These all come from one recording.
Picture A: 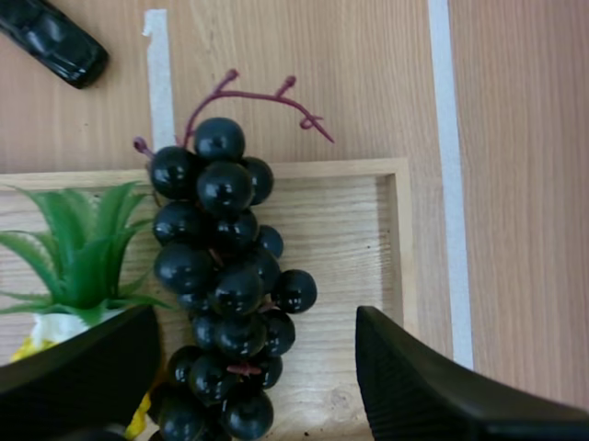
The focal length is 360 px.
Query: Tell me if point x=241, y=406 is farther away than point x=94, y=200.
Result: No
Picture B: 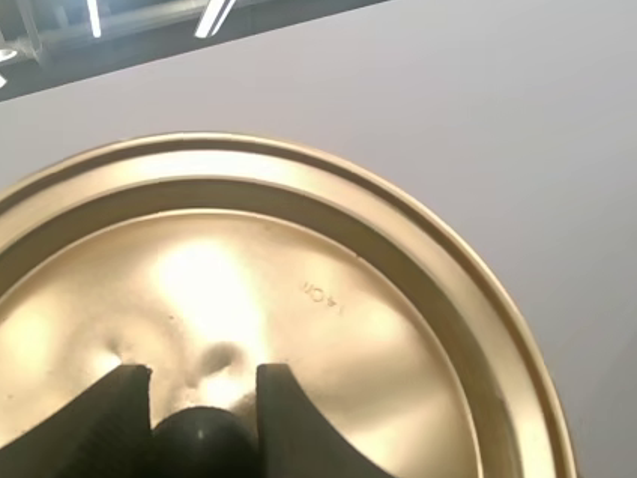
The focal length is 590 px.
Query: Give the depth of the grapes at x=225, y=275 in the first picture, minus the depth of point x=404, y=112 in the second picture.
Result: -35.9 centimetres
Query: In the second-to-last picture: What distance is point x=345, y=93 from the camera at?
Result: Roughly 20.6 centimetres
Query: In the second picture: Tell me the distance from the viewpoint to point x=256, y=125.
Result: Roughly 45.4 centimetres
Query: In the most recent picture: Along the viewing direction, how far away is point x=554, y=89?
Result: Roughly 53.4 centimetres
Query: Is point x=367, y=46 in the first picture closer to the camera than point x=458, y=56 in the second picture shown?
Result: Yes
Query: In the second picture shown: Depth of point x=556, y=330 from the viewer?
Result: Roughly 55.1 centimetres
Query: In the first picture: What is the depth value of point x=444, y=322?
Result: Roughly 21.1 centimetres
